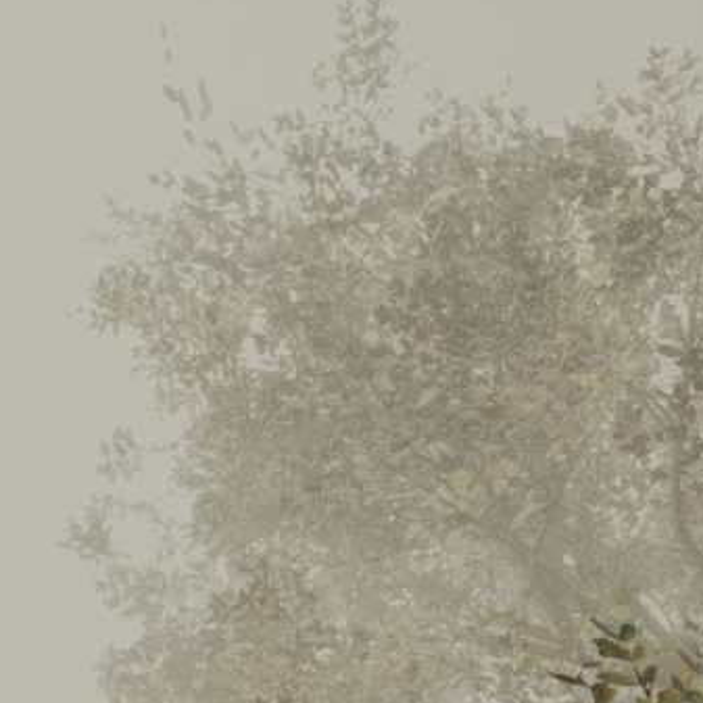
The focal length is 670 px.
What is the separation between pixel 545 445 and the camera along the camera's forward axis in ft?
23.2

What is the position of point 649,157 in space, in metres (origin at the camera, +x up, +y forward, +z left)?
(1.69, 6.34, -2.67)

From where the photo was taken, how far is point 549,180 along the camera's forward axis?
5.64 metres

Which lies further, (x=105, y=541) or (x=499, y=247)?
(x=105, y=541)

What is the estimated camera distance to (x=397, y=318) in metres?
6.23

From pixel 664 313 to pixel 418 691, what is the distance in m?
6.11

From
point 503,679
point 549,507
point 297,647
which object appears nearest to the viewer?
point 297,647

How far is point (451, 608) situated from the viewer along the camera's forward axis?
852 cm

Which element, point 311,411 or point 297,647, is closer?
point 297,647

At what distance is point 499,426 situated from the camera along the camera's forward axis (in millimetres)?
5928

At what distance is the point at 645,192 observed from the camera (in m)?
5.80

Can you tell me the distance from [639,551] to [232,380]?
7.41 metres

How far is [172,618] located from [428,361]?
500 cm

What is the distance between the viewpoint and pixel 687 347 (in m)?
6.54

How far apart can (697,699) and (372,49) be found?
698 centimetres

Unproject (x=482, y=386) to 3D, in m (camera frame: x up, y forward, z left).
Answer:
(-0.33, 5.86, -1.15)

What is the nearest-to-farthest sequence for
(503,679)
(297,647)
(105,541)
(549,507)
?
(297,647) < (503,679) < (549,507) < (105,541)

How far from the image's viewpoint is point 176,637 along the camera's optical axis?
8218 mm

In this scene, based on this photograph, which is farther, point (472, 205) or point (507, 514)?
point (507, 514)

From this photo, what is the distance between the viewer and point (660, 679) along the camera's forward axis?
22.6ft

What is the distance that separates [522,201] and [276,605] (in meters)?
4.24

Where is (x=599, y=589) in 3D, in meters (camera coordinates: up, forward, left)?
(-2.90, 7.80, -3.03)

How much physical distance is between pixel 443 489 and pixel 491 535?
1654 mm
